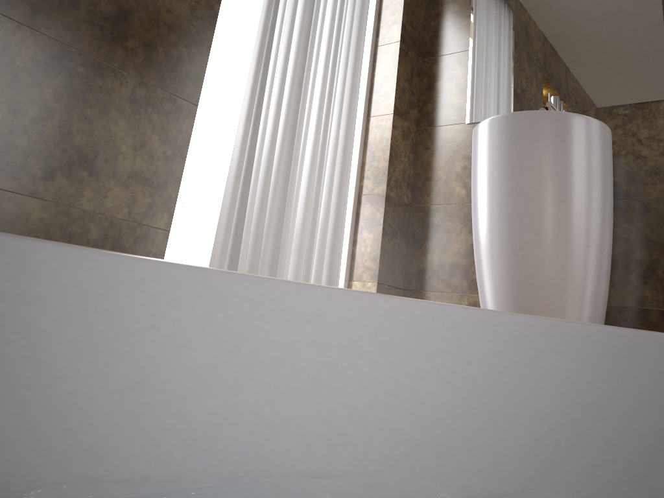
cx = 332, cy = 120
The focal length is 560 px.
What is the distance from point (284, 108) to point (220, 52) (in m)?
1.39

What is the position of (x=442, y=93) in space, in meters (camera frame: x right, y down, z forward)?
(0.51, -0.12, 2.56)

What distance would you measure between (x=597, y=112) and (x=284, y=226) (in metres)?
1.25

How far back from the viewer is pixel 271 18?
5.95 ft

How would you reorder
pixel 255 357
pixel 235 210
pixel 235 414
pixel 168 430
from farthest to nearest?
1. pixel 235 210
2. pixel 255 357
3. pixel 235 414
4. pixel 168 430

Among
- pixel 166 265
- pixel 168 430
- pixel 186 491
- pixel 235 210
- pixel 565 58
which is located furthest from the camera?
pixel 565 58

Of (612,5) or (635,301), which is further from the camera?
(612,5)

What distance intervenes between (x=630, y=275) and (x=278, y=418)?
1829 mm

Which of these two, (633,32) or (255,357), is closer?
(255,357)

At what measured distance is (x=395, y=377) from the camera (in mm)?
422

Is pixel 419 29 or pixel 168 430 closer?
pixel 168 430

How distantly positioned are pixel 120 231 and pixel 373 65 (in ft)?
5.00

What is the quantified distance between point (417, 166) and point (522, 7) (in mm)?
834

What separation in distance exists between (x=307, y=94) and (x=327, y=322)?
149 centimetres

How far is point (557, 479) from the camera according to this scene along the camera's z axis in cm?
39

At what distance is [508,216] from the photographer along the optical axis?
1728 mm

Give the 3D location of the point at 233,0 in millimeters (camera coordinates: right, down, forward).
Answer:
(-564, -679, 3194)

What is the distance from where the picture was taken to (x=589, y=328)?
1.63 ft

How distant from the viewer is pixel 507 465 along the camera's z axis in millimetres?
392

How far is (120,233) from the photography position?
1363 mm

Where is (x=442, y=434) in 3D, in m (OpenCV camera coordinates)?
(0.08, 0.22, 0.40)

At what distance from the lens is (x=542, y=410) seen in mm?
429

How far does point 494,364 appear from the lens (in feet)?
1.48
